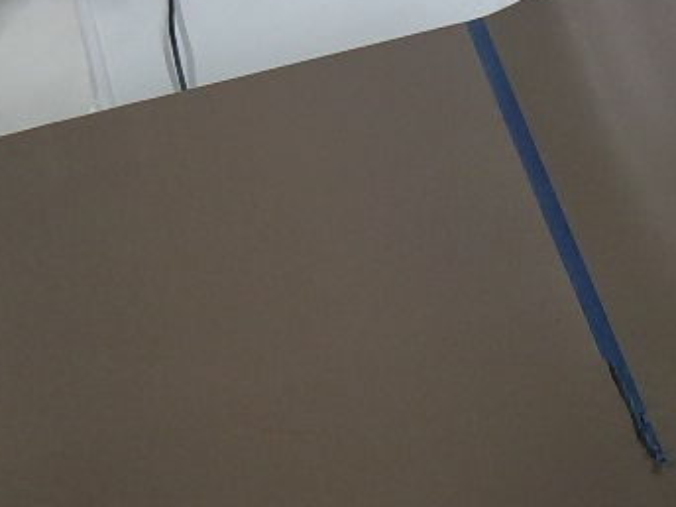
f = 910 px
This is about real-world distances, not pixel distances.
Between the point at (344, 59) and the point at (667, 122), how far is it? Answer: Approx. 18 cm
Depth reading at the point at (325, 301)? Answer: Approx. 45 cm
depth of the point at (150, 122) Answer: Approx. 48 cm
